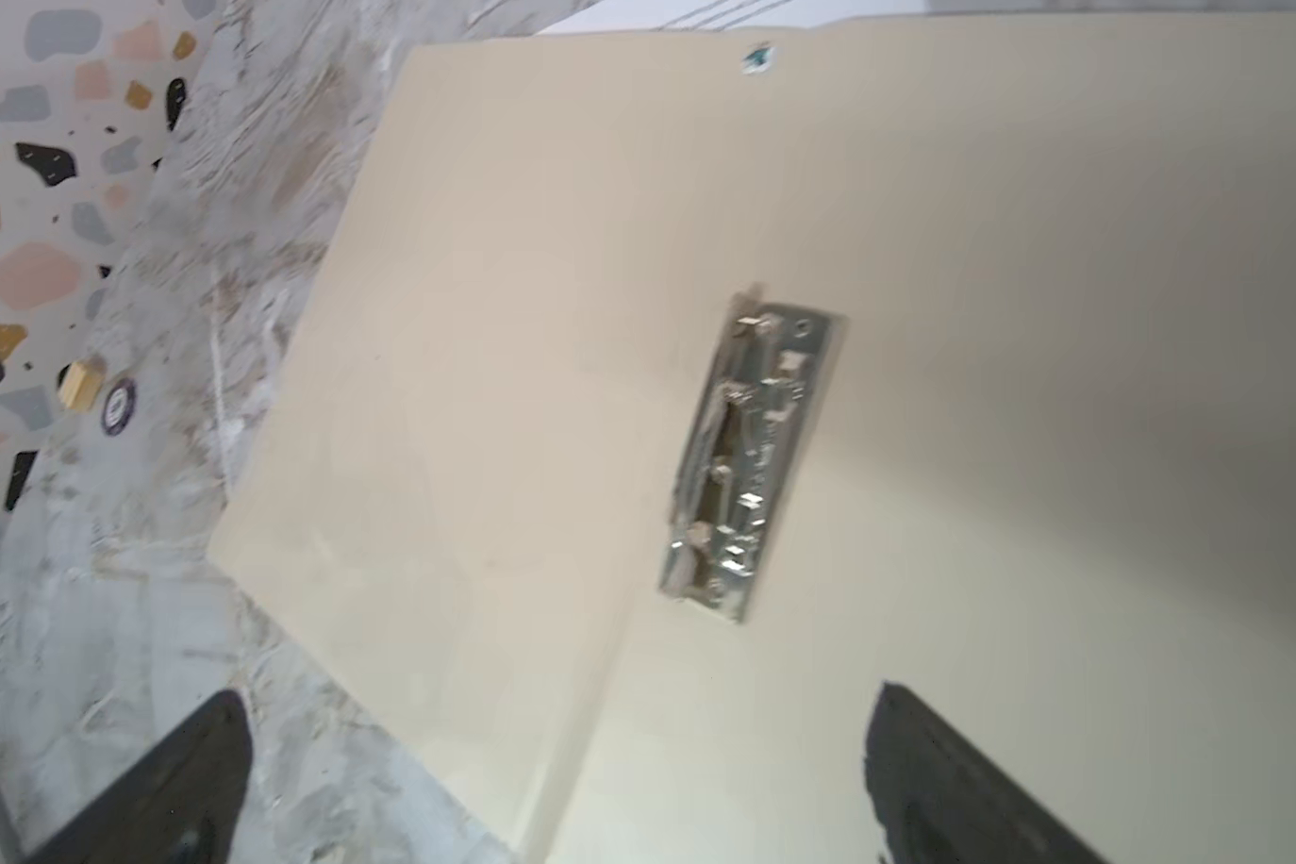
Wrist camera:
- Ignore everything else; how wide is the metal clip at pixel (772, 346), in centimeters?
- 3.5 centimeters
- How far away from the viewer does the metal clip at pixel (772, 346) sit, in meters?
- 0.224 meters
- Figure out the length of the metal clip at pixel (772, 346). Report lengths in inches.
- 4.0 inches
